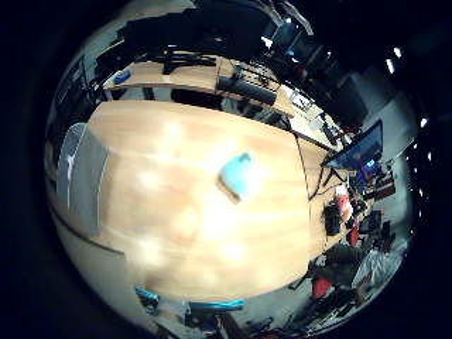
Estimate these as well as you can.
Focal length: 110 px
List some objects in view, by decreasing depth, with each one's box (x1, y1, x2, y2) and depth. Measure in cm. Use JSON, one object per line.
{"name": "black office chair", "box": [171, 89, 223, 110], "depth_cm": 73.5}
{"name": "light blue object", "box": [220, 153, 256, 201], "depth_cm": 26.9}

